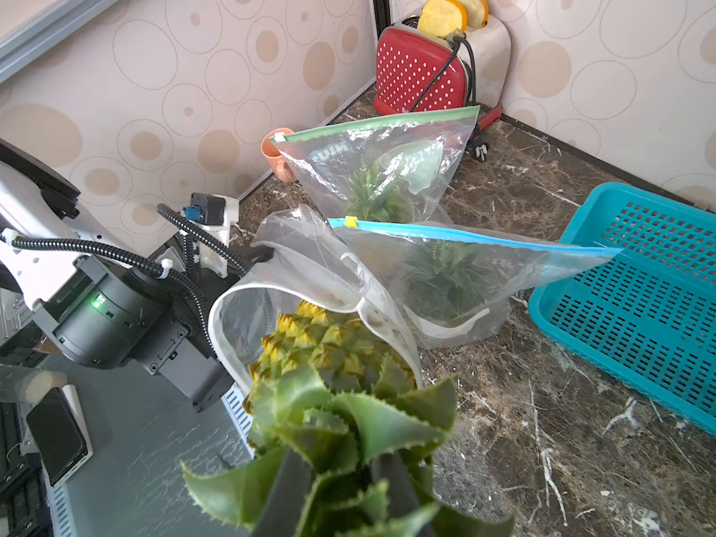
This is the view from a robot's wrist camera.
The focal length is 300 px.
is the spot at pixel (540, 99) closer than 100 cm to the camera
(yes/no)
Yes.
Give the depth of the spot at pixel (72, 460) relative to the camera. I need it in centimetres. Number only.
55.1
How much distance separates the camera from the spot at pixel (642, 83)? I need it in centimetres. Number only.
53.2
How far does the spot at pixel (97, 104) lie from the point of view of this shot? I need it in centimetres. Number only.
51.9
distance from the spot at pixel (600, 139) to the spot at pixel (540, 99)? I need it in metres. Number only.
0.142
